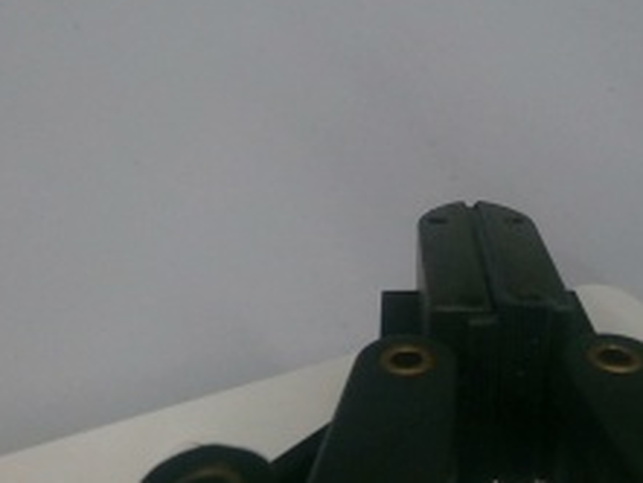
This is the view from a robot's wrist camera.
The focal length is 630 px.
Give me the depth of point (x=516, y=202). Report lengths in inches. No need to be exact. approximately 8 in
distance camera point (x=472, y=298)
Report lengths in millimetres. approximately 77 mm
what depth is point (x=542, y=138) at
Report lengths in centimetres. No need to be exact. approximately 21 cm
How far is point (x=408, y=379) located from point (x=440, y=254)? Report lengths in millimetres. approximately 22 mm
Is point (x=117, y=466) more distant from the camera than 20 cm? no
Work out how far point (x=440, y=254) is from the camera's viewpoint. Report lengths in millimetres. approximately 85 mm
